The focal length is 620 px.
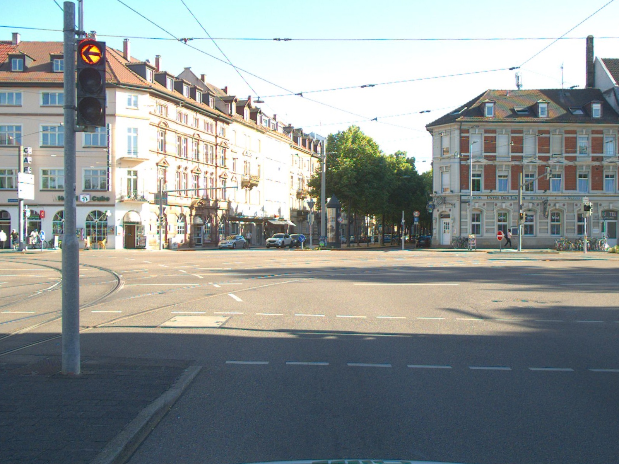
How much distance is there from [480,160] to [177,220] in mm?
30962

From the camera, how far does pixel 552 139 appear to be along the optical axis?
57.5m

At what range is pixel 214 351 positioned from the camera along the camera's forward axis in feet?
24.9

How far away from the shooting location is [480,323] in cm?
1004

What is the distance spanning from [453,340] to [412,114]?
15299mm

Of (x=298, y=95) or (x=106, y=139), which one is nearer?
(x=298, y=95)

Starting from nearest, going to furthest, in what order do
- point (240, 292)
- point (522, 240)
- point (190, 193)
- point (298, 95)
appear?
point (240, 292), point (298, 95), point (522, 240), point (190, 193)

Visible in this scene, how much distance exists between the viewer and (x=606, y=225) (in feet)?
189

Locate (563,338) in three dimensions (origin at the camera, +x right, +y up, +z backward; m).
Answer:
(3.67, -1.46, -8.93)

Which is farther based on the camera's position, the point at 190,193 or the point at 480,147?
the point at 190,193

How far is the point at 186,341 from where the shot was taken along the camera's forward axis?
321 inches

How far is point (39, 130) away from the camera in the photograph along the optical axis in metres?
57.8

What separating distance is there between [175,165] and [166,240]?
7540 mm

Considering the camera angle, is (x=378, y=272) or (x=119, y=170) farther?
(x=119, y=170)

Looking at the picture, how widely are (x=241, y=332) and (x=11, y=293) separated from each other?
7830 mm

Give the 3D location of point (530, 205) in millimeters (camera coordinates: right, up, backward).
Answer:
(20514, 2293, -57266)

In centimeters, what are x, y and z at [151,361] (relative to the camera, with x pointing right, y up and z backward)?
(-174, -136, -693)

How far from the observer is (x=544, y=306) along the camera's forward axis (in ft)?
41.2

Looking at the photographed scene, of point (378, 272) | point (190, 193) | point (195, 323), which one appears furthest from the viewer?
point (190, 193)

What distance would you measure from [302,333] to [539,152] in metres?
53.8

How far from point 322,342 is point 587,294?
8.98 m

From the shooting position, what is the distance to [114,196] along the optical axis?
57.8m

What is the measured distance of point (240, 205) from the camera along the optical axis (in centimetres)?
8009
